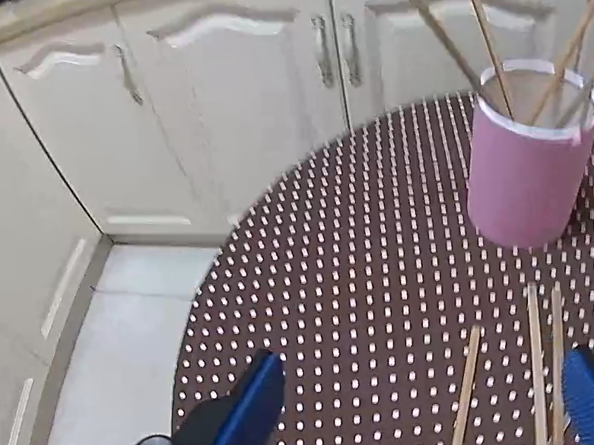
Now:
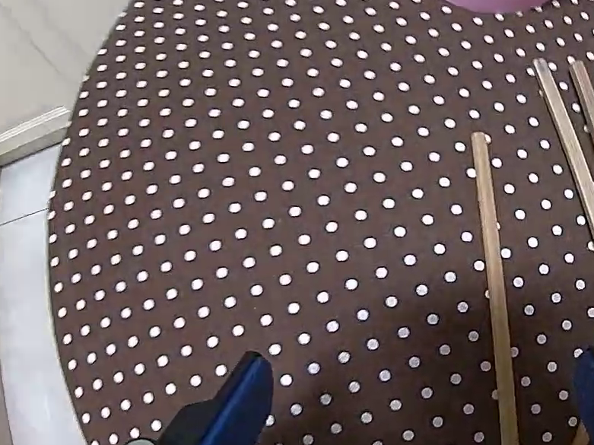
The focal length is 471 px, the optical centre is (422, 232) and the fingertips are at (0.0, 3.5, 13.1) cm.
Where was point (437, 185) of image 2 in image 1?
[442, 355]
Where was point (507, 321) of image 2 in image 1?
[461, 443]
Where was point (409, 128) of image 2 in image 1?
[434, 318]
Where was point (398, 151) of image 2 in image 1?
[423, 331]
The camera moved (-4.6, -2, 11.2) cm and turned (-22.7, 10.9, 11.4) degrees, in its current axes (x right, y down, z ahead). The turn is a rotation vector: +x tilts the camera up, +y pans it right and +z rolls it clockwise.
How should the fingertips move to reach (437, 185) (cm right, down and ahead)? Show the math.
In image 1: (442, 355)
Lens distortion: small
Without the rotation = (442, 355) rotated by (22.7, -10.9, -11.4) degrees = (357, 169)
Shift in x = 357 - 437 = -80 px
Pixels from centre = 357 - 422 = -65 px
Depth = (focal length · move right - pixels from centre · move ahead) / shift = (471 · (-4.6) - (-65) · 11.2) / (-80) = (-2166.6 - (-728)) / (-80) = -1438.6 / (-80) = 18.0 cm
Right of the camera = (x - centre x) · depth / focal length = (437 - 422) · 18.0 / 471 = 0.6 cm
Down from the camera = (y - centre y) · depth / focal length = (185 - 232) · 18.0 / 471 = -1.8 cm
From the fingertips = (right, down, depth) - fingertips = (0.6, -1.8, 18.0) - (0.0, 3.5, 13.1) = (0.6, -5.3, 4.9) cm
Would closing now pinch that exact spot? no
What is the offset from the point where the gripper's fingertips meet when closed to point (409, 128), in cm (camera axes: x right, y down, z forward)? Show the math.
In image 1: (434, 318)
Lens distortion: small
Without the rotation = (434, 318) rotated by (22.7, -10.9, -11.4) degrees = (341, 134)
Shift in x = 341 - 409 = -68 px
Pixels from centre = 341 - 422 = -81 px
Depth = (focal length · move right - pixels from centre · move ahead) / shift = (471 · (-4.6) - (-81) · 11.2) / (-68) = (-2166.6 - (-907.2)) / (-68) = -1259.4 / (-68) = 18.5 cm
Right of the camera = (x - centre x) · depth / focal length = (409 - 422) · 18.5 / 471 = -0.5 cm
Down from the camera = (y - centre y) · depth / focal length = (128 - 232) · 18.5 / 471 = -4.1 cm
From the fingertips = (right, down, depth) - fingertips = (-0.5, -4.1, 18.5) - (0.0, 3.5, 13.1) = (-0.5, -7.6, 5.4) cm
Would closing now pinch that exact spot? no
